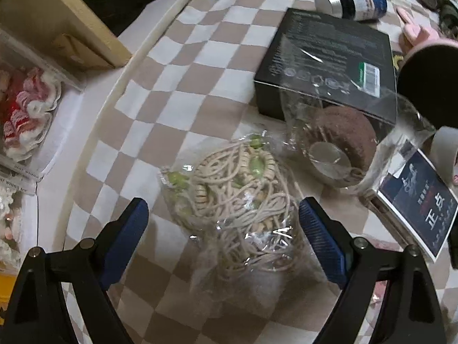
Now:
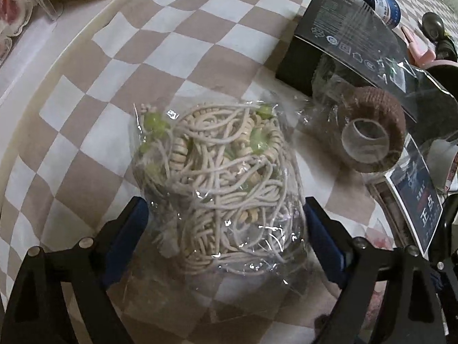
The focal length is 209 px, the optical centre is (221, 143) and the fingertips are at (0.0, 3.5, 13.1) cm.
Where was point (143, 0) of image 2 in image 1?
[148, 63]
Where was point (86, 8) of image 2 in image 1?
[105, 78]
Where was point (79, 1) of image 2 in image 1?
[97, 70]
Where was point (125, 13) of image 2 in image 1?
[136, 78]
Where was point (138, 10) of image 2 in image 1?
[146, 73]
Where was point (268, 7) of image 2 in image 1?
[252, 41]
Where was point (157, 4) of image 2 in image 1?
[161, 64]
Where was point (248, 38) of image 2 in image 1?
[235, 81]
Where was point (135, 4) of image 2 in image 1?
[143, 68]
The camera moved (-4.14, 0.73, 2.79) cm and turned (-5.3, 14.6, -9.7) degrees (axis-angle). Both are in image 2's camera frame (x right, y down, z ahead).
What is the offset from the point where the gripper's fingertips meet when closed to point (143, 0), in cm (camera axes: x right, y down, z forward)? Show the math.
Match in image 1: (148, 63)
Lens distortion: too large to triangulate
Depth by eye ≈ 14.9 cm
Right of the camera ≈ -7.2 cm
Down from the camera ≈ -13.2 cm
Offset = (right, down, depth) − fingertips = (-7.2, -13.2, 14.9) − (0.0, 3.5, 13.1) = (-7.2, -16.7, 1.8) cm
Is that point where the fingertips would close? no
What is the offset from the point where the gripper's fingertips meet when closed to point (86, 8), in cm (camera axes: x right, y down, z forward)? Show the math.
Match in image 1: (105, 78)
Lens distortion: too large to triangulate
Depth by eye ≈ 13.7 cm
Right of the camera ≈ -12.8 cm
Down from the camera ≈ -13.0 cm
Offset = (right, down, depth) − fingertips = (-12.8, -13.0, 13.7) − (0.0, 3.5, 13.1) = (-12.8, -16.5, 0.6) cm
Is that point where the fingertips would close? no
